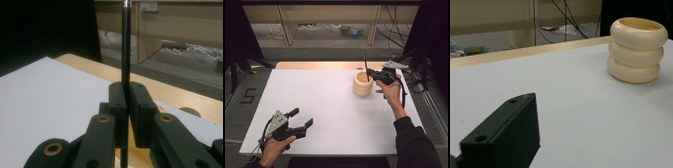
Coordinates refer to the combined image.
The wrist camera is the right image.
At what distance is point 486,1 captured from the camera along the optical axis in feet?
5.46

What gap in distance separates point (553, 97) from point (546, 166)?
0.14 metres

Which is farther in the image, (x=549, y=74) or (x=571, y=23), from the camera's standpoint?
(x=571, y=23)

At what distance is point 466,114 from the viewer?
344mm

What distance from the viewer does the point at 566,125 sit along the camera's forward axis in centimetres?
32.0

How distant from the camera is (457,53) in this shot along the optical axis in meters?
2.22

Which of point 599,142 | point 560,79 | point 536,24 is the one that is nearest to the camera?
point 599,142

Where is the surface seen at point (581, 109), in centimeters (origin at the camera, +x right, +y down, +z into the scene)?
(3.0, 3.8, 35.2)

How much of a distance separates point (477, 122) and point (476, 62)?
0.772 feet

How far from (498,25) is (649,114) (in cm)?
160.2

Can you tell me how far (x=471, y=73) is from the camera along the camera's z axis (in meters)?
0.45

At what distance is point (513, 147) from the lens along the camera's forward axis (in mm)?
81

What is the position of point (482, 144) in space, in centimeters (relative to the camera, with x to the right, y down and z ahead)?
(-2.1, 1.6, 6.8)

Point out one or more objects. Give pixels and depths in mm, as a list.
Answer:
- pot (637, 50): 386 mm

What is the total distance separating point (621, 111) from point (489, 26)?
1.58 metres

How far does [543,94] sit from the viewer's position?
0.39 meters

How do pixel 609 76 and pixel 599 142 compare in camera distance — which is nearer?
pixel 599 142

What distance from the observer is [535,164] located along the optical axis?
263 millimetres
